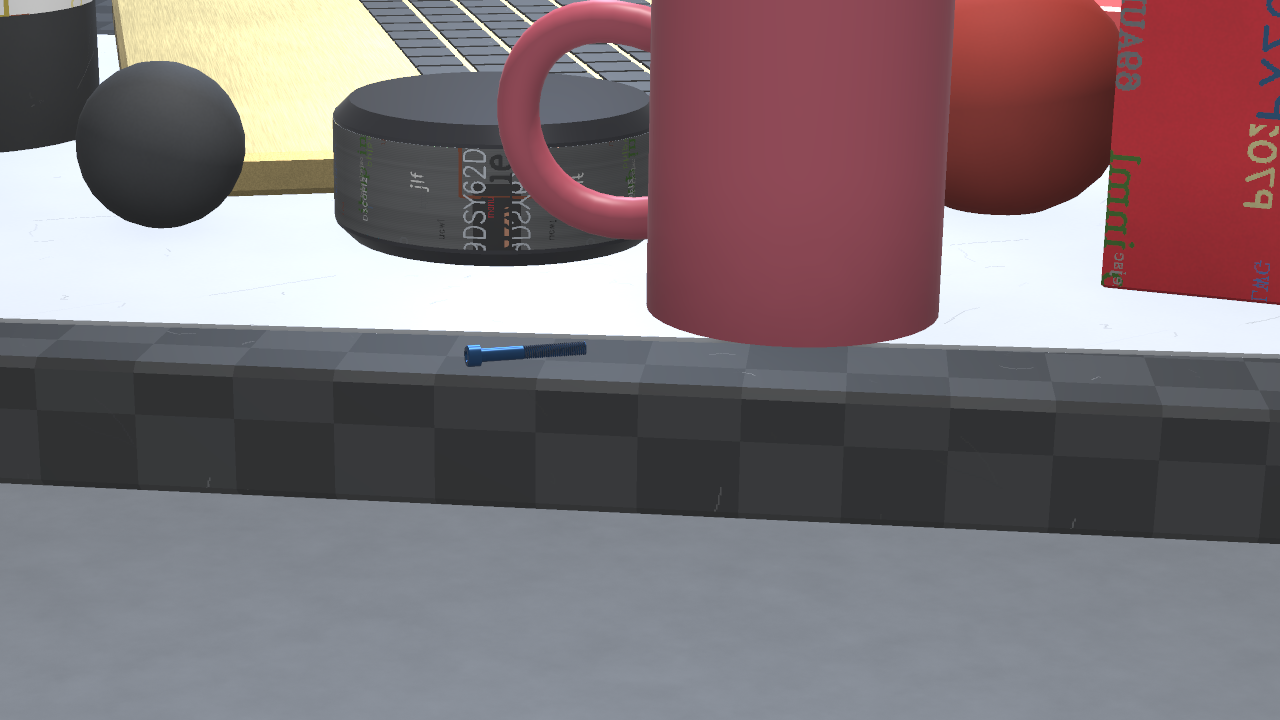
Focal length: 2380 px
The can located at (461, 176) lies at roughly 57.3 centimetres from the camera.
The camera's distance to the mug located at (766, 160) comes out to 50.8 centimetres.
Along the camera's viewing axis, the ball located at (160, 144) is 59.1 centimetres out.
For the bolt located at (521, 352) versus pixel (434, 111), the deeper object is pixel (434, 111).
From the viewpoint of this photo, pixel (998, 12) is 61.3 centimetres away.
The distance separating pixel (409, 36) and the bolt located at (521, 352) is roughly 36.3 centimetres.
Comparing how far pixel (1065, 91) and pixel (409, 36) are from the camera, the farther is pixel (409, 36).
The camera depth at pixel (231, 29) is 86.1 centimetres.
